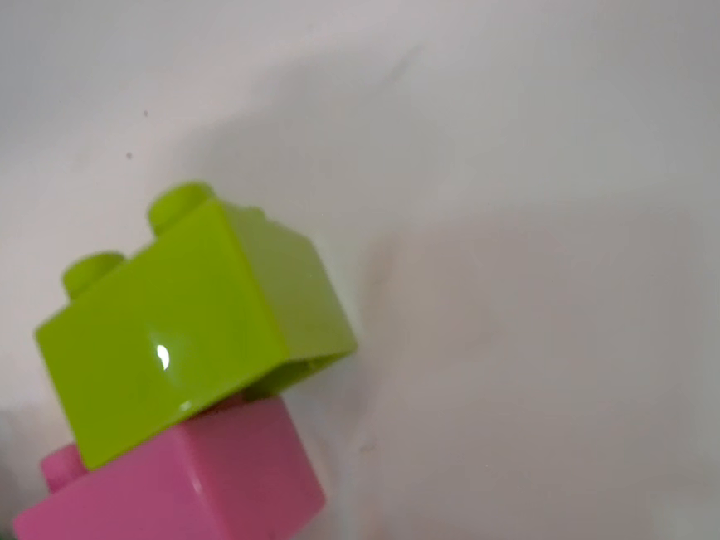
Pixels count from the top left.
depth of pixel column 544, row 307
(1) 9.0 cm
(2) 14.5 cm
(1)
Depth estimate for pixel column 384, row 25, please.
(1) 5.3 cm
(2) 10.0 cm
(2)
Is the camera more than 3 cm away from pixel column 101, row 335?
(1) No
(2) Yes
(2)
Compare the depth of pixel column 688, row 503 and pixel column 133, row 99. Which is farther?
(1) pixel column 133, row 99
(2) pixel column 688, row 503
(1)
